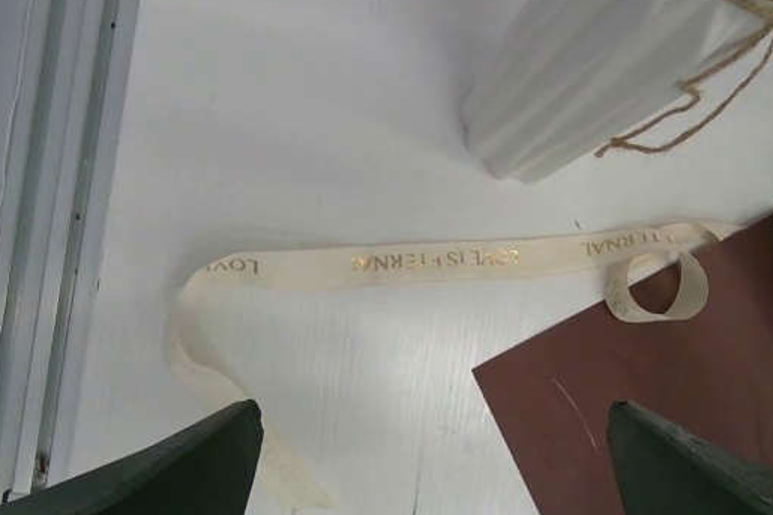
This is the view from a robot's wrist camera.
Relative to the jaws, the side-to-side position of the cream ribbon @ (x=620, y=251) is 12.8 centimeters right.
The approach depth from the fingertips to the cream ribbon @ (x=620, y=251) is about 22.9 centimeters.
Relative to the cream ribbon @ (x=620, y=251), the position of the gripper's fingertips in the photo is lower.
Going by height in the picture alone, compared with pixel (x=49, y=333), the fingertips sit lower.
